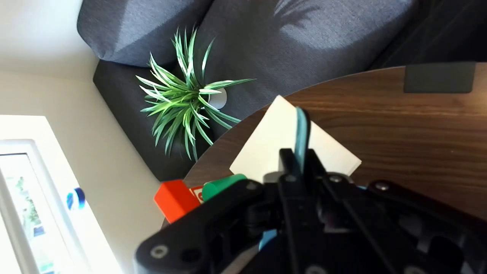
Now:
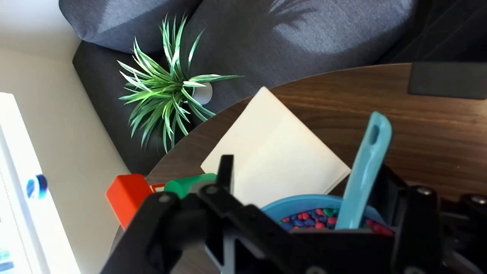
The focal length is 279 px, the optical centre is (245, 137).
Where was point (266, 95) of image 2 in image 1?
[282, 102]
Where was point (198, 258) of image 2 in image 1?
hidden
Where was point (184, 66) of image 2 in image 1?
[198, 74]
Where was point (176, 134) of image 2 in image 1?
[197, 139]
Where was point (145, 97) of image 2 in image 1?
[166, 107]
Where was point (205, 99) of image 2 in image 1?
[221, 103]
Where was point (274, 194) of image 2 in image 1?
hidden
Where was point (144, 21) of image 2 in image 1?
[156, 35]
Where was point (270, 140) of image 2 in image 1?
[288, 141]
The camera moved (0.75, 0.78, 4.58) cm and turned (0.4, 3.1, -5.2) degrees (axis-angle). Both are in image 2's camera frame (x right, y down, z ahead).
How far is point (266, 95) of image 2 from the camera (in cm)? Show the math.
Match in image 1: (282, 102)
Lens distortion: small
With the camera's turn undone = (282, 102) rotated by (-0.4, -3.1, 5.2) degrees = (270, 107)
Disparity in y = 107 - 95 = 12 px
Pixels from centre = 107 - 137 = -30 px
Depth = (focal length · move down - pixels from centre · move ahead) / disparity = (279 · 0.78 - (-30) · 4.58) / 12 = (217.62 - (-137.4)) / 12 = 355.02 / 12 = 29.6 cm
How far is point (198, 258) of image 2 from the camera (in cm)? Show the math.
Match in image 1: hidden, so can't triangulate
Estimated depth ≈ 33.2 cm
